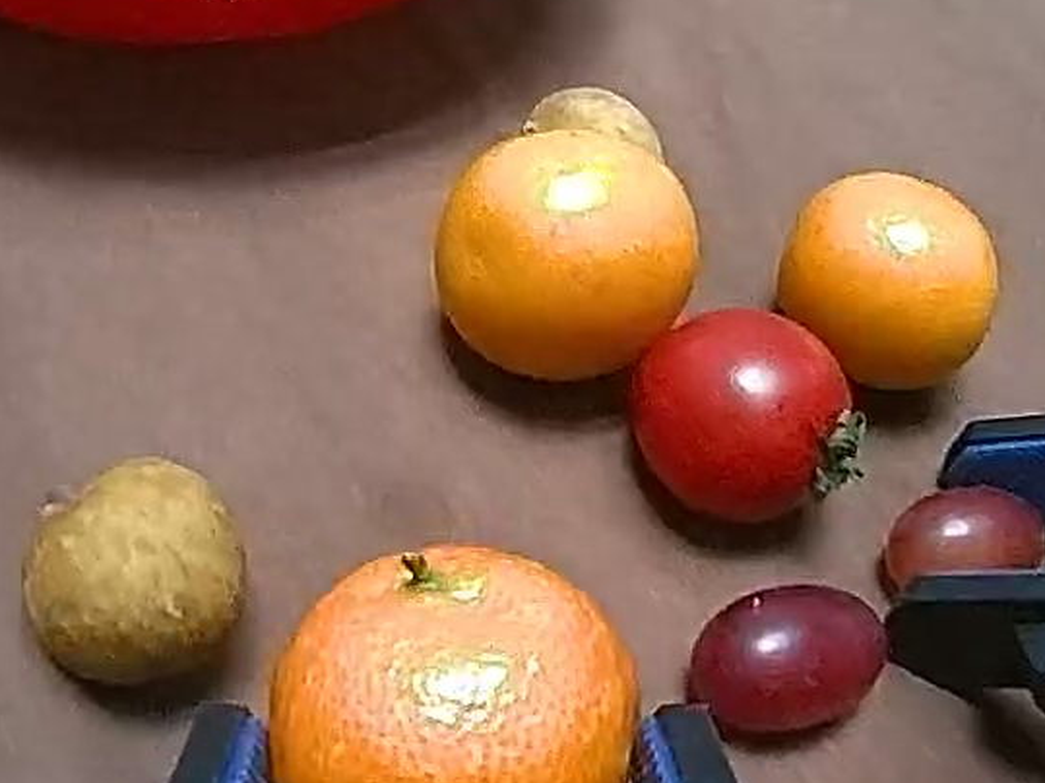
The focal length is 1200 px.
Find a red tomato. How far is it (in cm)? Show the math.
Pixel: (739, 407)
Opposite edges: (688, 321), (796, 509)
Span in the image = sqrt((796 - 688)**2 + (509 - 321)**2) = 217 px
Actual span ~ 3.0 cm
Distance from the camera = focal length * actual span / span in the image = 1200 * 3.0 / 217 = 16.6 cm
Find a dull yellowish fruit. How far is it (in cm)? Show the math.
Pixel: (136, 572)
Opposite edges: (87, 485), (182, 674)
Span in the image = sqrt((182 - 87)**2 + (674 - 485)**2) = 212 px
Actual span ~ 2.5 cm
Distance from the camera = focal length * actual span / span in the image = 1200 * 2.5 / 212 = 14.2 cm
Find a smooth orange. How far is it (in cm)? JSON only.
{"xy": [448, 696], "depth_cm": 11.8}
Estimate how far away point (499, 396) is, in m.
0.185
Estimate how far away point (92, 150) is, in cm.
21.0
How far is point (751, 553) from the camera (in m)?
0.173
